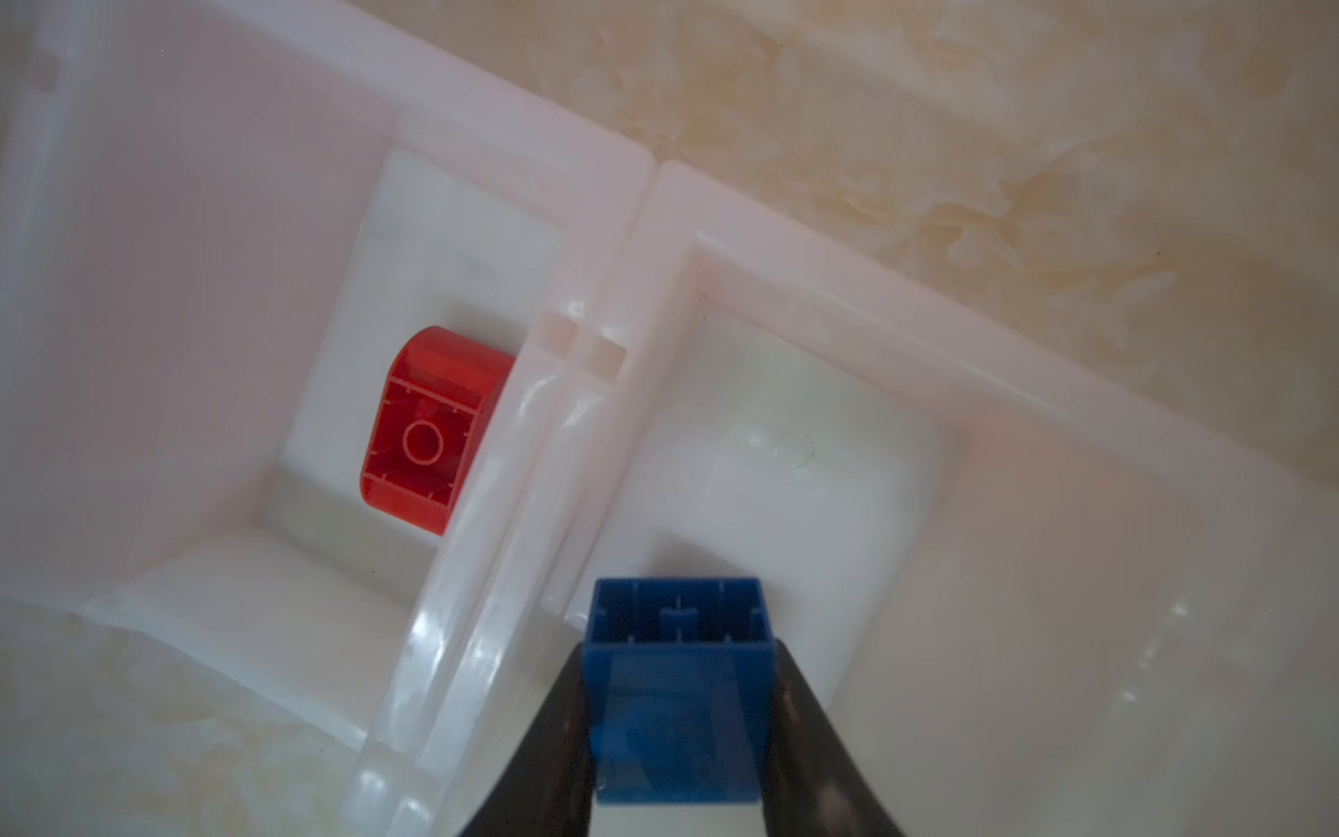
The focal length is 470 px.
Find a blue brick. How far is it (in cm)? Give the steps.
Position in the image: (699, 759)
Edge pixels: (586, 691), (771, 690)
Apparent span = √((771 − 586)² + (691 − 690)²) = 185 px
Real span ≈ 3.1 cm
Distance = focal length × real span / apparent span = 470 × 3.1 / 185 = 7.9 cm
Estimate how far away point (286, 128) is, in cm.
12.8
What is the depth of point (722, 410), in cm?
16.0
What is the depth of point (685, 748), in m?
0.080
